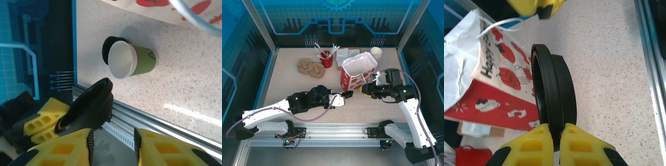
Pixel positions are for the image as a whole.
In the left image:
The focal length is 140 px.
The olive-green paper cup at pixel (138, 62) is to the right of the end effector, true? True or false?
True
Tool tip moves 30 cm along its heading. Still short of the olive-green paper cup at pixel (138, 62) afterwards? True or false?
False
